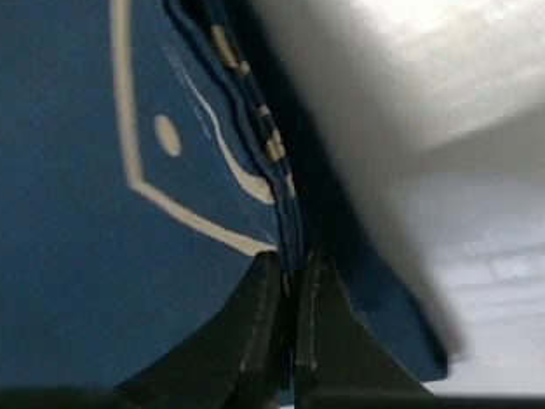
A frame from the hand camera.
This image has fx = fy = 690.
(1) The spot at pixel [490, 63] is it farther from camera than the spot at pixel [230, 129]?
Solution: nope
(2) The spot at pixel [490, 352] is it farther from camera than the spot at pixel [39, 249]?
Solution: nope
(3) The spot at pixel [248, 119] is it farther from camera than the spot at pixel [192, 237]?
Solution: nope
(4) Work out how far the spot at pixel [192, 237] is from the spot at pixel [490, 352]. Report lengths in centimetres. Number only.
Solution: 8.9
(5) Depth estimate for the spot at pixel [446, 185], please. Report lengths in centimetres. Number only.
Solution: 15.2
